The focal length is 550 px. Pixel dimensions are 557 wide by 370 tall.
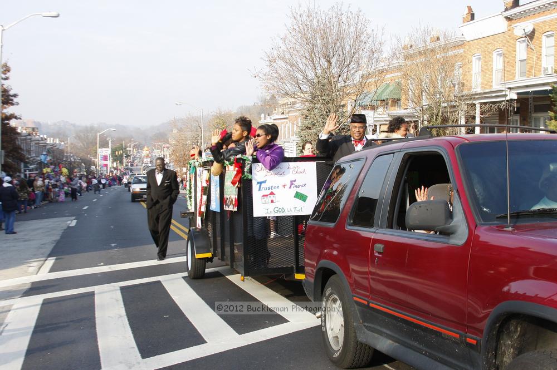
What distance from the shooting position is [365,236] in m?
4.33

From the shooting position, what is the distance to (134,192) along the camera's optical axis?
35438mm

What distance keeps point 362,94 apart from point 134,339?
21481mm

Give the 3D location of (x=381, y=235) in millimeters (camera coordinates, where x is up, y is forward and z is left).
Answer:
(-378, 4109, -771)

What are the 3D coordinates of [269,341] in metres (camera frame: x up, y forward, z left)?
(-1.62, 5.69, 0.09)

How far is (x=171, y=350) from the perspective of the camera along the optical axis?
5566 mm

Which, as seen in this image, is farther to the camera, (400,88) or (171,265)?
(400,88)

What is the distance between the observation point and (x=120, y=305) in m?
7.61

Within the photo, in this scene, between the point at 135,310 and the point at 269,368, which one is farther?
the point at 135,310

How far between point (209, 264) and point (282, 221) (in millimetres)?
3736

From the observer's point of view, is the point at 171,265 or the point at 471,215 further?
the point at 171,265

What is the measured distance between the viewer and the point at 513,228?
3.07 meters

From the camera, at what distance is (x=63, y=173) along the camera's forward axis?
60.8 metres

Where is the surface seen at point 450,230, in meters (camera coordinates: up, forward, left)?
(-0.27, 3.32, -1.04)

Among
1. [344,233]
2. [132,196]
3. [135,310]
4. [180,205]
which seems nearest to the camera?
[344,233]

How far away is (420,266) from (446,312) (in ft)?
1.17

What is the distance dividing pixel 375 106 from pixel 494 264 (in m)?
23.9

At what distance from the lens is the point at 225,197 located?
743cm

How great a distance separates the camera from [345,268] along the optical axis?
4.57 m

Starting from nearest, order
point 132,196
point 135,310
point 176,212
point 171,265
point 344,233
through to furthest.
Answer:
point 344,233 < point 135,310 < point 171,265 < point 176,212 < point 132,196

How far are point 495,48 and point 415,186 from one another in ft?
83.2

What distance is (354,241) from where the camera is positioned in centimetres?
446

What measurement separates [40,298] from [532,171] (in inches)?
284
